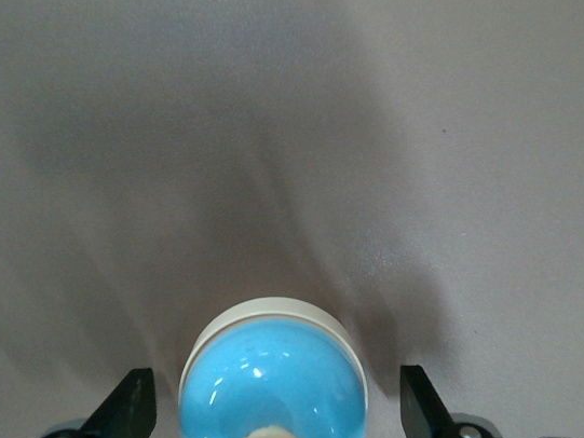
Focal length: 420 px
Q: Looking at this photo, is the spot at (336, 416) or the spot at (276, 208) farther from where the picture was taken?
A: The spot at (276, 208) is farther.
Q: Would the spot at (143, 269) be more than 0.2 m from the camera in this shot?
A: Nope.
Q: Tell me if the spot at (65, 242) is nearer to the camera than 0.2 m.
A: Yep.
